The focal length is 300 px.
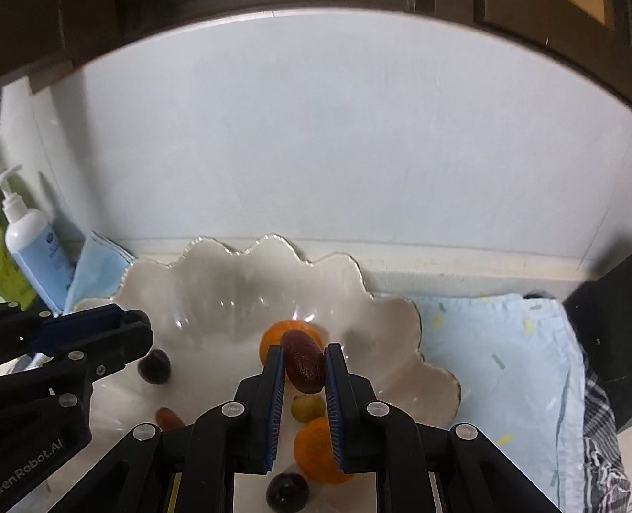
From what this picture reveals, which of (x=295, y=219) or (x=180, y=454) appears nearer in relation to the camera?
(x=180, y=454)

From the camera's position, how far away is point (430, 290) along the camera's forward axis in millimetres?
261

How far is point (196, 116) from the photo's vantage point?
18.6 cm

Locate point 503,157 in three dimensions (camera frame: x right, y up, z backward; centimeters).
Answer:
(14.8, 8.0, -18.9)

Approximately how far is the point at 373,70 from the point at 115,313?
0.688 feet

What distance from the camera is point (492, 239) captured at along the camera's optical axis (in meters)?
0.24

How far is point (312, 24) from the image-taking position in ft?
0.47

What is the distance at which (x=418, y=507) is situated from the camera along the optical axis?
4.0cm

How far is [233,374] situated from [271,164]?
164 millimetres

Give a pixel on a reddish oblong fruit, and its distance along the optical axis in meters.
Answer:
(303, 361), 0.115 meters

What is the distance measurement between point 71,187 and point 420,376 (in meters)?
0.35

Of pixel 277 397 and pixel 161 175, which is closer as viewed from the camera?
pixel 277 397

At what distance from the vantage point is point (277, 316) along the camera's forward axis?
0.763 ft

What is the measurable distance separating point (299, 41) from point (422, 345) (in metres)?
0.25

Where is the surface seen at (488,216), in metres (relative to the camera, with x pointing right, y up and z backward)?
(0.152, 0.037, -0.226)

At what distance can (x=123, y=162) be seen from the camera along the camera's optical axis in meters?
0.21

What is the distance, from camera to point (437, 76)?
0.16 meters

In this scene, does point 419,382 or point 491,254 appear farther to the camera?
point 491,254
